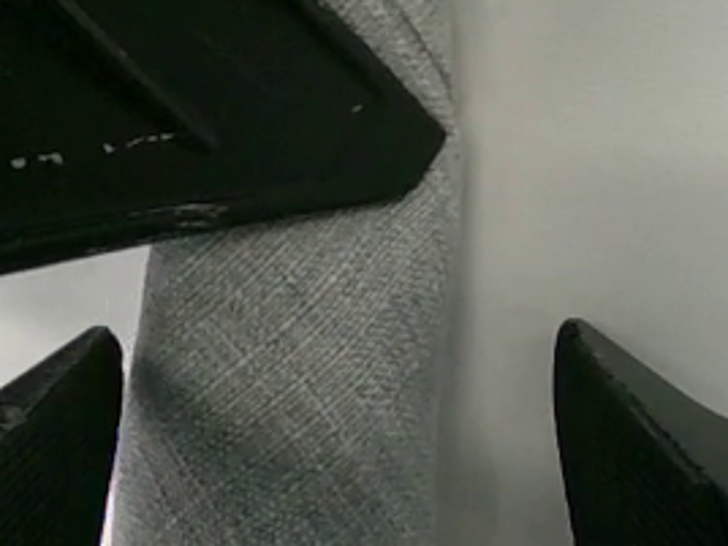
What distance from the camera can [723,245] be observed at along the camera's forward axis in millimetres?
138

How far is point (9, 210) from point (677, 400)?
0.242 ft

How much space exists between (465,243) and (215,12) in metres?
0.06

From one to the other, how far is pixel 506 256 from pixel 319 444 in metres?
0.04

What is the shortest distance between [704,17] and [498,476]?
0.234 ft

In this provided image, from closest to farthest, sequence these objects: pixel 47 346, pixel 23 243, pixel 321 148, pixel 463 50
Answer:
pixel 23 243
pixel 321 148
pixel 463 50
pixel 47 346

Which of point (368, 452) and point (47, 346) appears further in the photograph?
point (47, 346)

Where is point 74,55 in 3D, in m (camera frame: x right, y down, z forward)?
(-0.031, -0.024, 0.114)

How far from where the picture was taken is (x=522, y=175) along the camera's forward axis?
15.5 cm

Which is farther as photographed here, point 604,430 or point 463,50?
point 463,50

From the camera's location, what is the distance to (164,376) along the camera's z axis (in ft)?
0.48

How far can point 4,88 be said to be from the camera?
11.0 cm

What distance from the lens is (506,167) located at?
15.6 cm

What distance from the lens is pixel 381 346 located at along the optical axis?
0.471 ft

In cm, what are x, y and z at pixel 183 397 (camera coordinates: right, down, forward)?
(-2.5, 1.7, 14.5)

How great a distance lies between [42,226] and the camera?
114 millimetres

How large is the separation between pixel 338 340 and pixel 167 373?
0.02 meters

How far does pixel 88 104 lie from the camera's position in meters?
0.12

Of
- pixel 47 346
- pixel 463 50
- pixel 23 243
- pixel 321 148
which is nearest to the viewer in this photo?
pixel 23 243

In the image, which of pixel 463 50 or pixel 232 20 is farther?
pixel 463 50

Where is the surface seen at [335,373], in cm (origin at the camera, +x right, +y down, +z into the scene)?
(-0.4, 1.3, 14.1)

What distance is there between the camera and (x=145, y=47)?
11.9cm

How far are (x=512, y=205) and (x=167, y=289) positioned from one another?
0.167 feet
